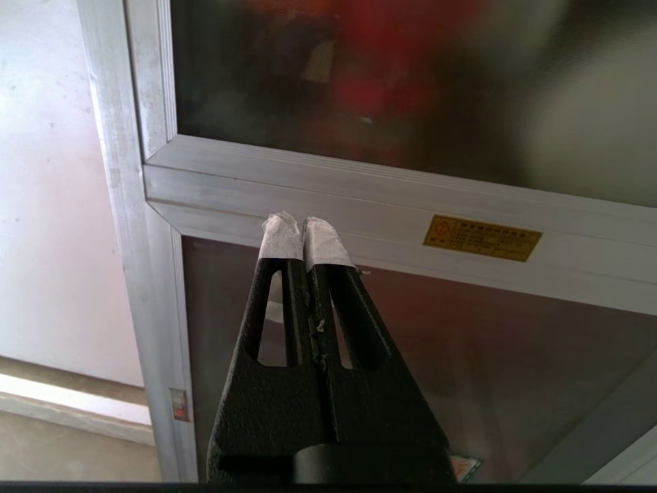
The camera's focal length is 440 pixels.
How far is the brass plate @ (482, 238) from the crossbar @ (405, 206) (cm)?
8.0
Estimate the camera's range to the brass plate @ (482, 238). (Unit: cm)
41.4
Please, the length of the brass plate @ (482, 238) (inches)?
3.9
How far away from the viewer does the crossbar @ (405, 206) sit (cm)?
40.9
